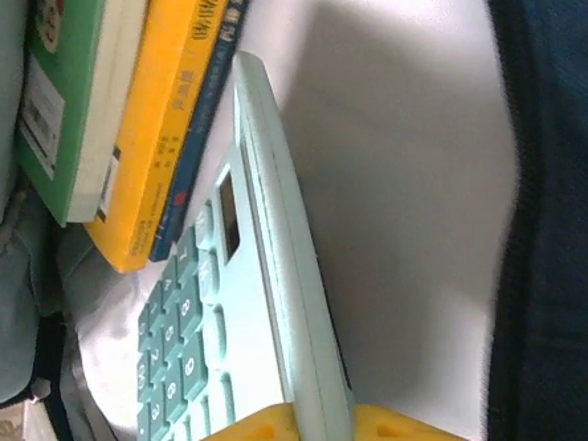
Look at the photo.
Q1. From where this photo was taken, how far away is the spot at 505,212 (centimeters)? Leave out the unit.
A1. 11.5

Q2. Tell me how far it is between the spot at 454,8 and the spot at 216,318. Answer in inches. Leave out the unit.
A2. 3.9

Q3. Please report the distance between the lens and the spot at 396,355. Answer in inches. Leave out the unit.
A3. 5.6

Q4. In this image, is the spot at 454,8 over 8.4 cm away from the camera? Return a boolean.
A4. true

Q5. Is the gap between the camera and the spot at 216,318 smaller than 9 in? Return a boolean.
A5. true

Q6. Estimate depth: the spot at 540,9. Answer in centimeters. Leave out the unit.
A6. 9.4

